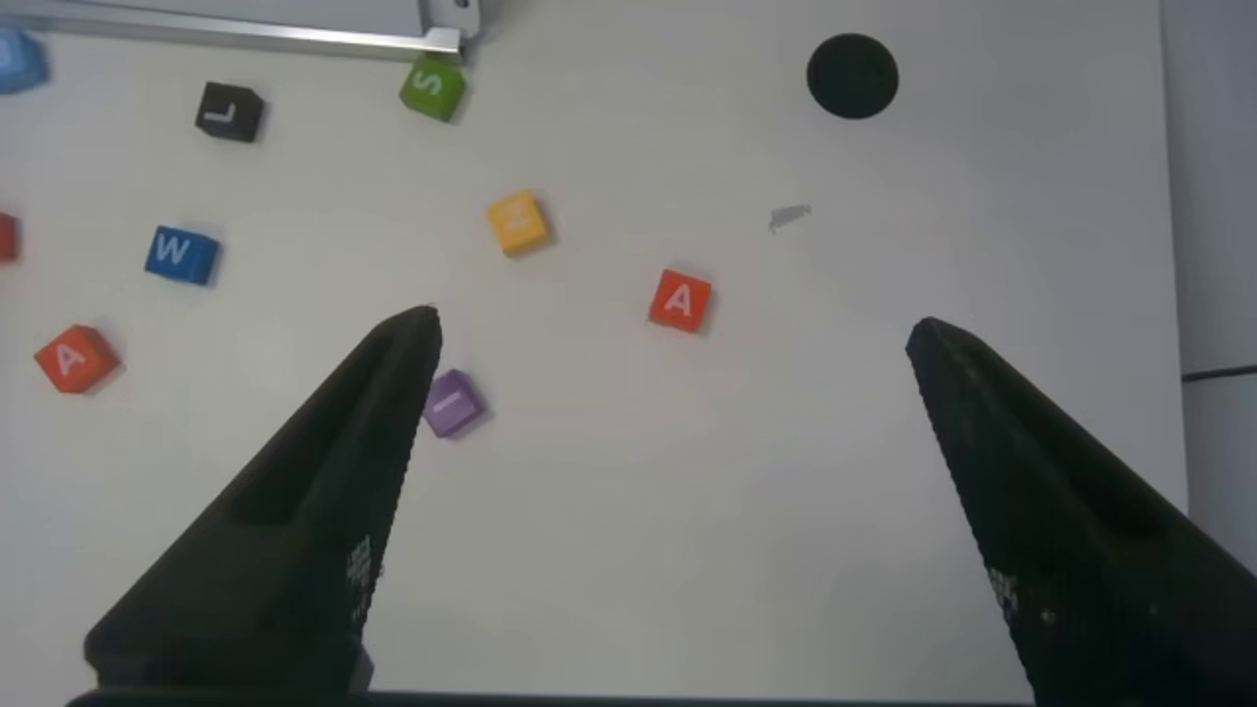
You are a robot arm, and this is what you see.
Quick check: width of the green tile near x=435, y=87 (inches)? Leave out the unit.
1.4
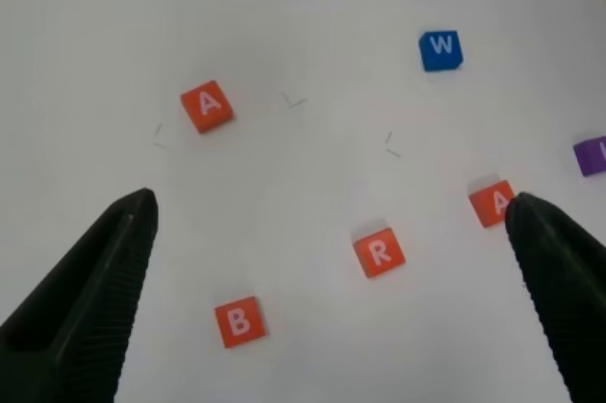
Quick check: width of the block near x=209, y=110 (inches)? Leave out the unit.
1.2
